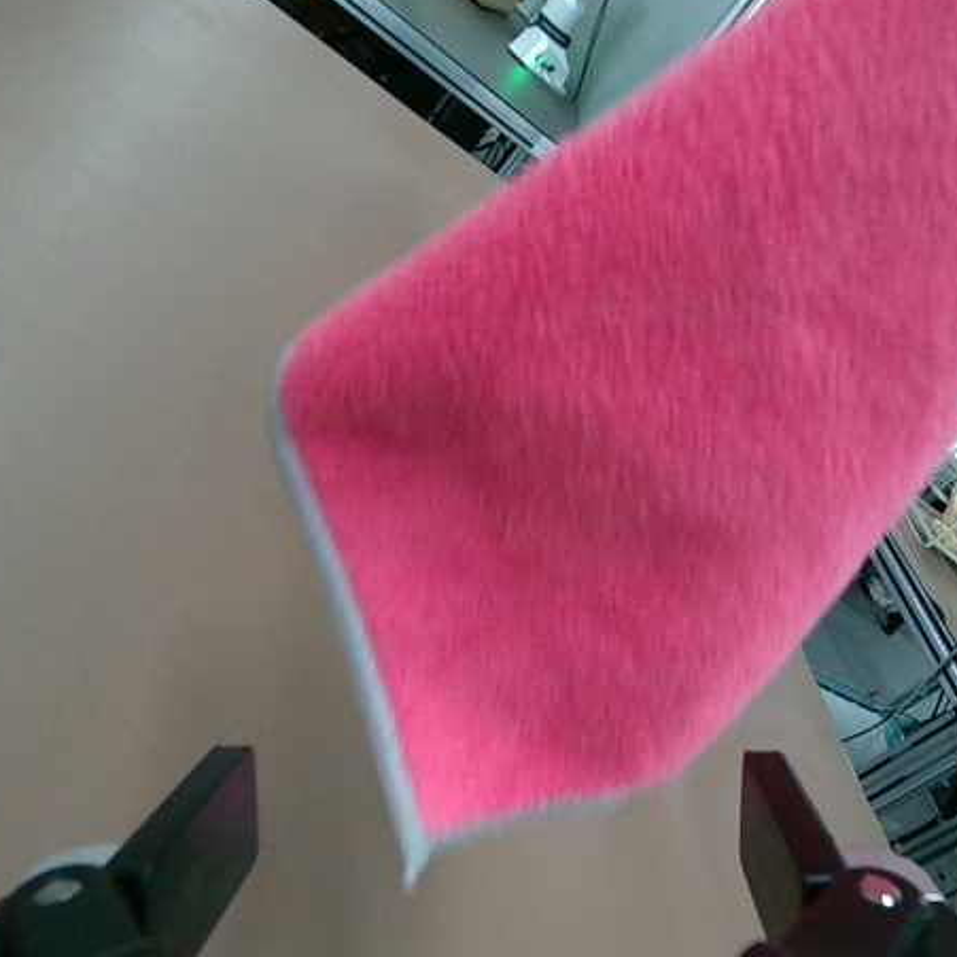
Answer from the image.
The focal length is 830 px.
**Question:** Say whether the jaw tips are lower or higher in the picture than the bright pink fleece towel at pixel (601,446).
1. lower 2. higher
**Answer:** 1. lower

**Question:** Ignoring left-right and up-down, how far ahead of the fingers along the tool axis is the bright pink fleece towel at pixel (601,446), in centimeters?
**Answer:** 1.7 centimeters.

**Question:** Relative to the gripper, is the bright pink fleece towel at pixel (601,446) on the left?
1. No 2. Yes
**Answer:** 1. No

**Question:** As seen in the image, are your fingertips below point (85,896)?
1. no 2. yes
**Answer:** 1. no

